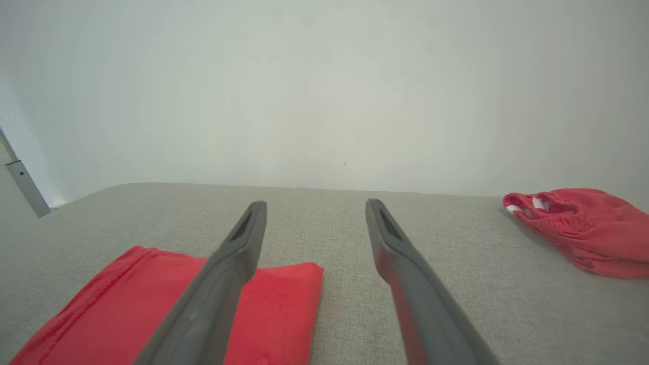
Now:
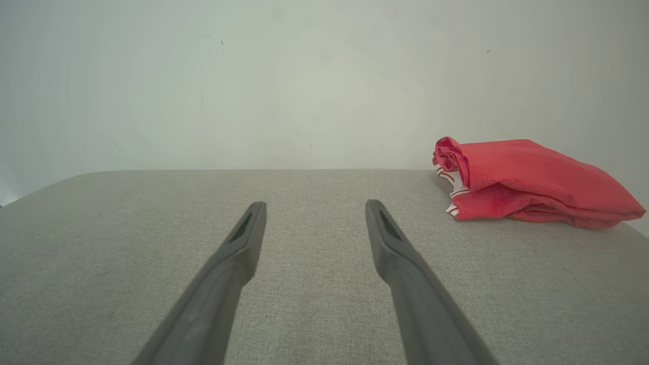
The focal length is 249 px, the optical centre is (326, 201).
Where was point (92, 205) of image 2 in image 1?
[124, 224]
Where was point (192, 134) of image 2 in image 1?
[226, 148]
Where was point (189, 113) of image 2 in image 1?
[225, 127]
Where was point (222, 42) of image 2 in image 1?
[260, 58]
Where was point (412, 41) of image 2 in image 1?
[463, 54]
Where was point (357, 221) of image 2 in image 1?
hidden
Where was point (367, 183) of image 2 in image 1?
[410, 213]
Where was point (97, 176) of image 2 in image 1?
[134, 189]
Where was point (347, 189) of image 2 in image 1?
hidden
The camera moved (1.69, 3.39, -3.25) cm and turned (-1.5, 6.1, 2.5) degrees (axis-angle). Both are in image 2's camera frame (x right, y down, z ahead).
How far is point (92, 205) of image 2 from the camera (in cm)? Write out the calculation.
Match in image 1: (124, 224)
Lens distortion: too large to triangulate
Depth: about 37.7 cm
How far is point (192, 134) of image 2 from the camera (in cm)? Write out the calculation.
Match in image 1: (226, 148)
Lens distortion: small
Without the rotation = (226, 148) rotated by (1.5, -6.1, -2.5) degrees = (190, 144)
Parallax in y = 144 - 134 = 10 px
Pixels from centre = 144 - 201 = -57 px
Depth = (focal length * move down - pixels from centre * move ahead) / parallax = (249 * 3.39 - (-57) * (-3.25)) / 10 = (844.11 - 185.25) / 10 = 658.86 / 10 = 65.9 cm
